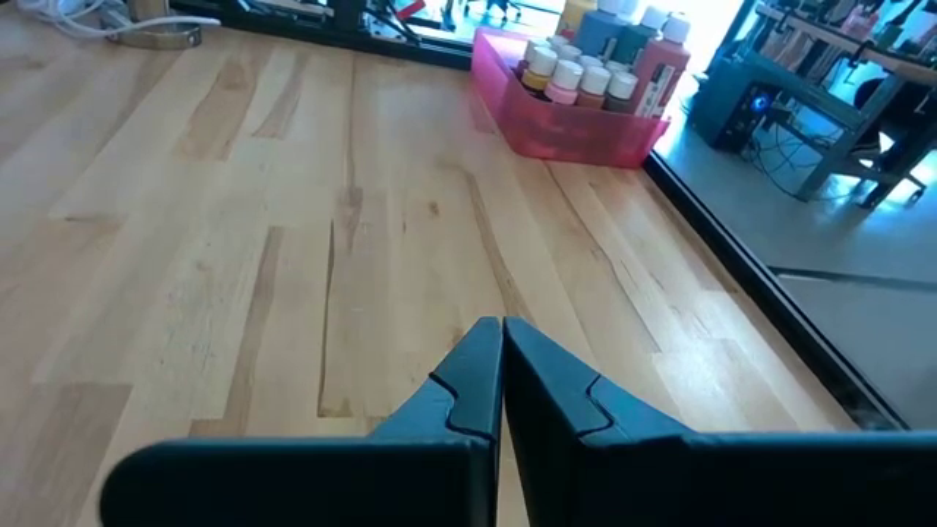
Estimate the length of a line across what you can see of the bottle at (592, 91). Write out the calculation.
True size ≈ 4.2 cm
Edges: (588, 107), (599, 66)
Apparent size = √((599 - 588)² + (107 - 66)²) = 42 px
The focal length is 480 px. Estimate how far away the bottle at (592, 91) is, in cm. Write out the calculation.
Distance from the camera = focal length · true size / apparent size = 480 · 4.2 / 42 = 48.0 cm
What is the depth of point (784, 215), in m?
2.687
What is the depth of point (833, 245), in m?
2.547
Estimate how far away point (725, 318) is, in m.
0.387
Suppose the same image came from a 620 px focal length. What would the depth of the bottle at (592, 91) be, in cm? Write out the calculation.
Distance from the camera = focal length · true size / apparent size = 620 · 4.2 / 42 = 62.0 cm
